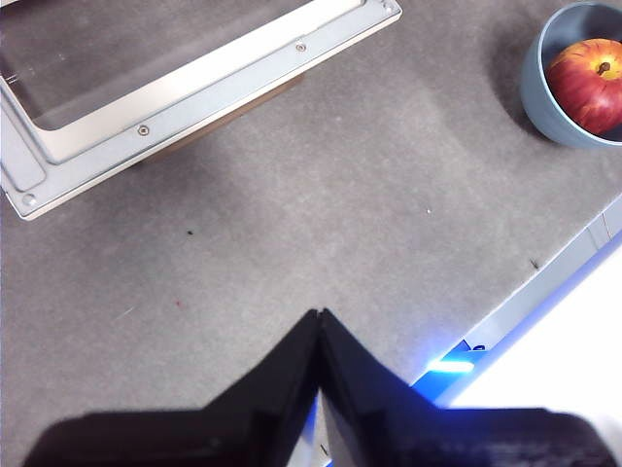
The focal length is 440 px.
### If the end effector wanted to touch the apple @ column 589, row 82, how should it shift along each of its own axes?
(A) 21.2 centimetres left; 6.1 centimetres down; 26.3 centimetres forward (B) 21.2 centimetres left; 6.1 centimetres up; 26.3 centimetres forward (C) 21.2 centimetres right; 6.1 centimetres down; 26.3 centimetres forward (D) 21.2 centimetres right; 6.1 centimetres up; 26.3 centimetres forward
D

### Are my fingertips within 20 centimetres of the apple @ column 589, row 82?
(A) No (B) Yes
A

